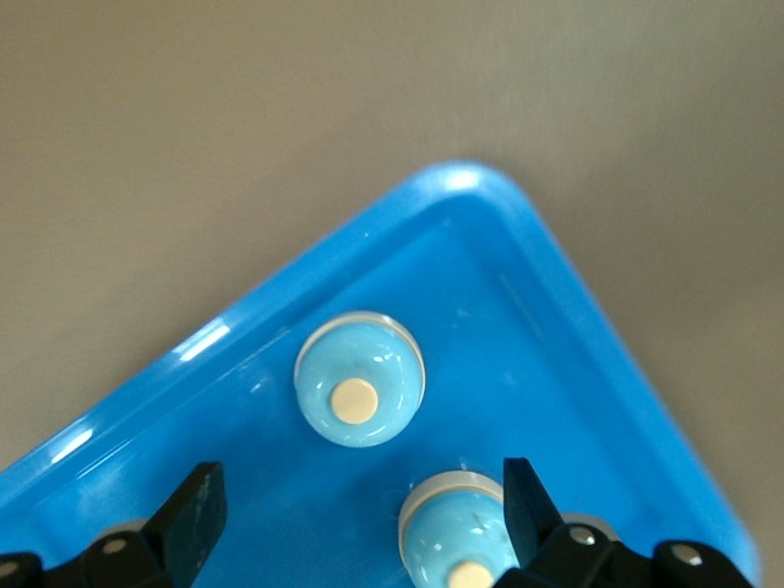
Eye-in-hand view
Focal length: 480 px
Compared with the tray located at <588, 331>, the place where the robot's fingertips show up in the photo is lower.
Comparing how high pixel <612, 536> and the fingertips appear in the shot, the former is lower.
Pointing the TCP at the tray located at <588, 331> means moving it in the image up.
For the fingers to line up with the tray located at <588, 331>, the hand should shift 9.9 cm to the right.
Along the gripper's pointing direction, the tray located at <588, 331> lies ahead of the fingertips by 5.3 cm.
